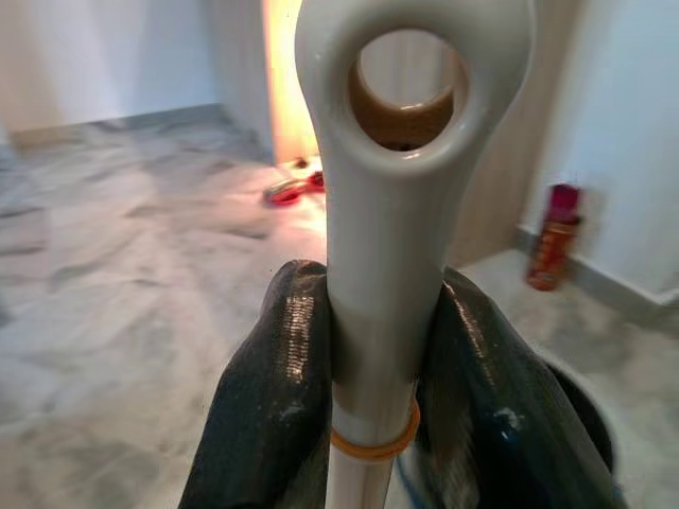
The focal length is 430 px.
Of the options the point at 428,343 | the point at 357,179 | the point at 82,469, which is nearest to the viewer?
the point at 357,179

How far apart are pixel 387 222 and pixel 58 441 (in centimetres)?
108.6

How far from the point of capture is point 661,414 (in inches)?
36.51

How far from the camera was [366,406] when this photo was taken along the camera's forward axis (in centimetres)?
9.1

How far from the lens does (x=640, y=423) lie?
2.983ft

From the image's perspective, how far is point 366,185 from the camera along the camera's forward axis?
0.061 meters

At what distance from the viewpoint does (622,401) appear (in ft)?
3.113

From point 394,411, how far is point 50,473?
3.387ft

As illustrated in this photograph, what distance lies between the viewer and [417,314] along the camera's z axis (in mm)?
75

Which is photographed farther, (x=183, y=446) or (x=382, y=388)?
(x=183, y=446)

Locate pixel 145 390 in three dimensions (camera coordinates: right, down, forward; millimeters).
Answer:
(-449, 311, 972)

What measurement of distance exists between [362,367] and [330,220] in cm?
3.0

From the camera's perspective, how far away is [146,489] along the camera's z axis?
2.715ft

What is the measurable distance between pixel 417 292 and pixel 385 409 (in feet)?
0.111

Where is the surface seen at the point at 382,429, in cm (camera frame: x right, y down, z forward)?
(0.9, 4.0, 9.7)

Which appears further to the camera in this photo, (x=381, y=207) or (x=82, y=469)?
(x=82, y=469)

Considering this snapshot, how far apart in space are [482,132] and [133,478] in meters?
1.003

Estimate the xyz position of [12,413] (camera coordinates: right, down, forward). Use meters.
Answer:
(-0.714, 0.344, 0.925)

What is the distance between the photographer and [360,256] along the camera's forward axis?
0.068 metres

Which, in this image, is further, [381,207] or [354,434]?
[354,434]

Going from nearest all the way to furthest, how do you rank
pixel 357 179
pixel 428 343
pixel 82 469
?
pixel 357 179
pixel 428 343
pixel 82 469

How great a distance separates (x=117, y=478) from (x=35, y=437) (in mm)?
209

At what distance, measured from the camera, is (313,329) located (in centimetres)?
6.8
